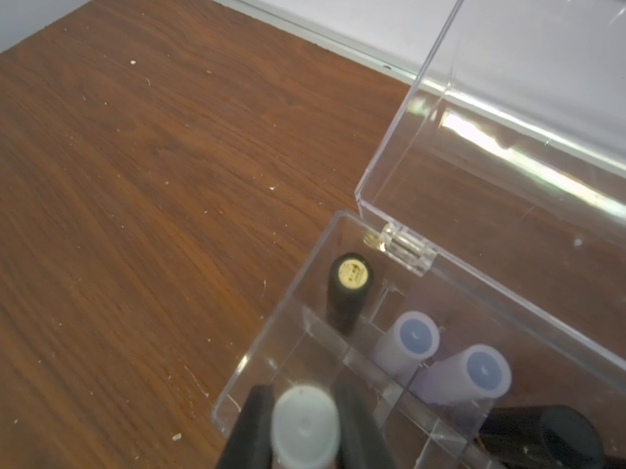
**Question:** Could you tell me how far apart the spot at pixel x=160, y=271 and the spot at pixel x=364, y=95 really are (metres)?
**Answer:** ~0.259 m.

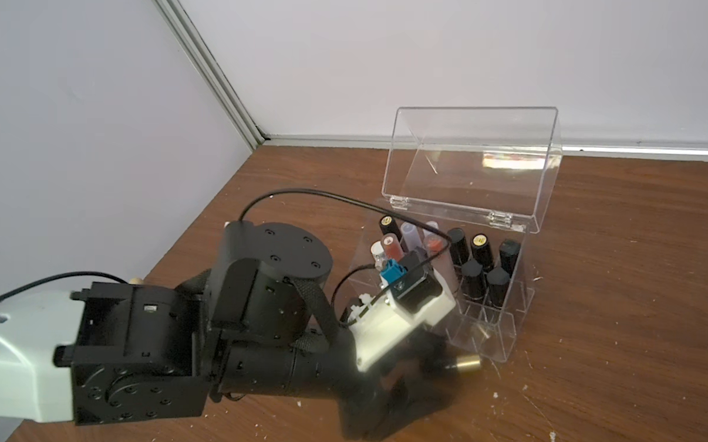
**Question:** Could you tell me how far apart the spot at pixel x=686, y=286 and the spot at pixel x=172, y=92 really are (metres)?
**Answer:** ~0.844 m.

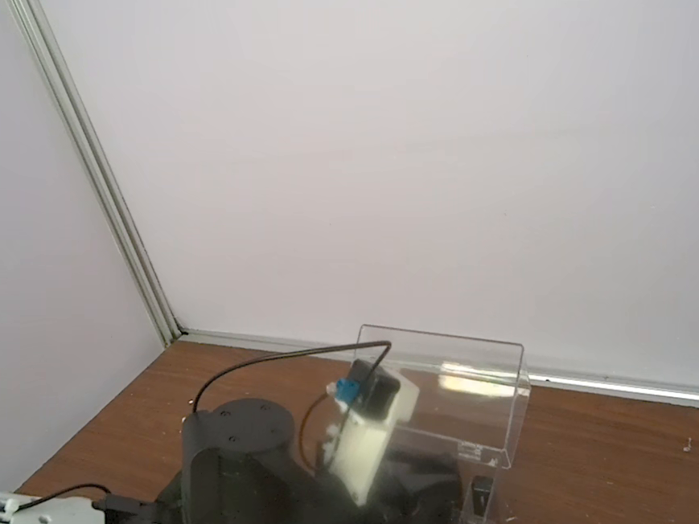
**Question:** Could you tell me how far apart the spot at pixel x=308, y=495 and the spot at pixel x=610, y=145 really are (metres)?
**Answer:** ~0.422 m.

